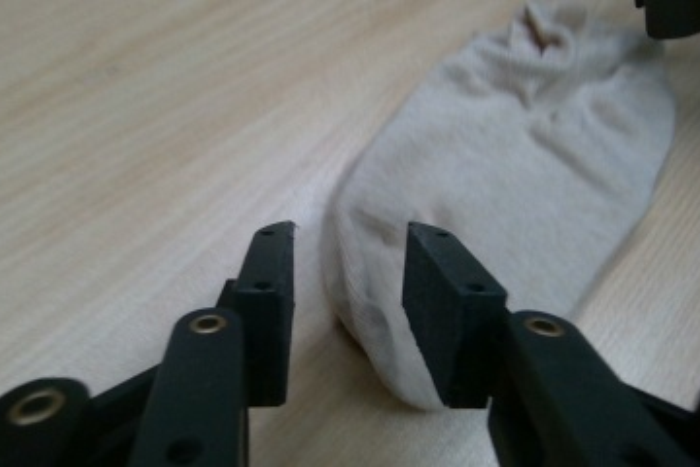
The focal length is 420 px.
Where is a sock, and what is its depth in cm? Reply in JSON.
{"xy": [516, 154], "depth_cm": 15.5}
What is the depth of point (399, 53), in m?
0.19
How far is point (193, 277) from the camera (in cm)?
13.6
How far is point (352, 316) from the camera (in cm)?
11.6
